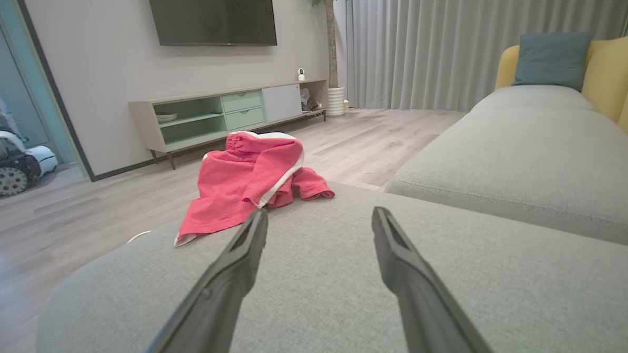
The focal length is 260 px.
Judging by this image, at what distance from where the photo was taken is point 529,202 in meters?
0.457

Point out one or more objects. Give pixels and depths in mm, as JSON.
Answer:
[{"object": "TV stand", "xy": [226, 114], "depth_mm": 2273}]

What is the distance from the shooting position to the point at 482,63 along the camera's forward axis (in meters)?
3.049

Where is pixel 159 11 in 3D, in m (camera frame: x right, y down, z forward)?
(-1.155, -1.232, 1.988)

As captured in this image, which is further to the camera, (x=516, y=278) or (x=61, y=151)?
(x=61, y=151)

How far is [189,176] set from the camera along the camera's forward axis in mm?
1823

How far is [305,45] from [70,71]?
236.9cm

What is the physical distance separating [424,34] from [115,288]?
3.939 metres

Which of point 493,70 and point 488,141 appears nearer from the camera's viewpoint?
point 488,141

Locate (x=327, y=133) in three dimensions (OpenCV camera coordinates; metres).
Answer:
(0.135, -0.443, 2.706)

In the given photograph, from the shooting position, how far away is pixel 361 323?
0.690 ft

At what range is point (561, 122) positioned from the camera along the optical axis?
85.3cm

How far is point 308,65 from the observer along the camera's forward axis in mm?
3421

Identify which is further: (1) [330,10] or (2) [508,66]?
(1) [330,10]

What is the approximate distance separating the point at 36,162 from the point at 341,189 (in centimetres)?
283.1

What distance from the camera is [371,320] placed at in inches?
8.34

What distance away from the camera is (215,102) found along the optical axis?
225.8cm

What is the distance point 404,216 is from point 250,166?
0.887 feet
